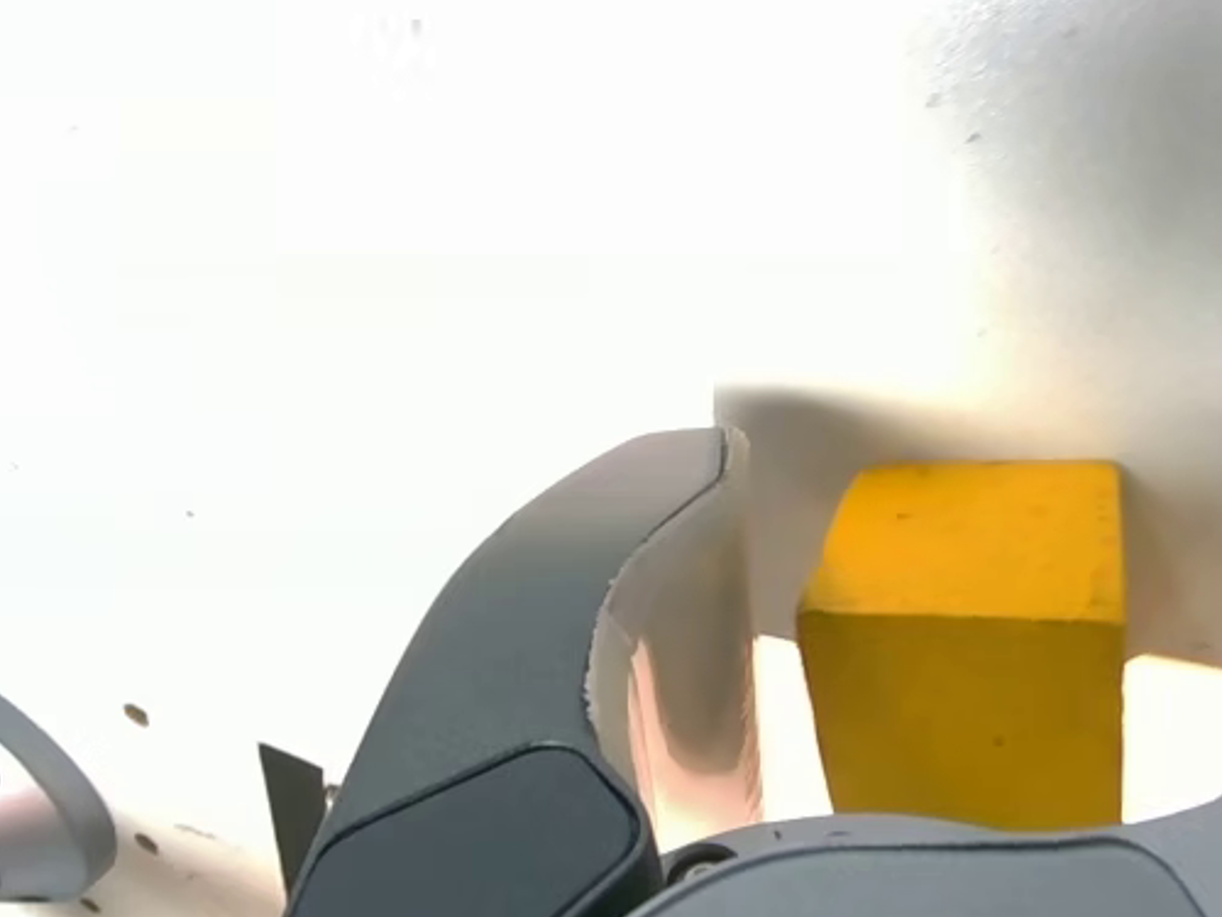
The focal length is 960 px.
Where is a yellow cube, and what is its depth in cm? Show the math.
Location: (971, 639)
Edge pixels: (800, 646), (1125, 646)
Size in the image = 1125 − 800 = 325 px
Actual size ≈ 3.8 cm
Distance from the camera = focal length × actual size / size in the image = 960 × 3.8 / 325 = 11.2 cm
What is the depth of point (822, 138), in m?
0.127
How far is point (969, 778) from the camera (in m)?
0.121
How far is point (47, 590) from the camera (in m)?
0.245
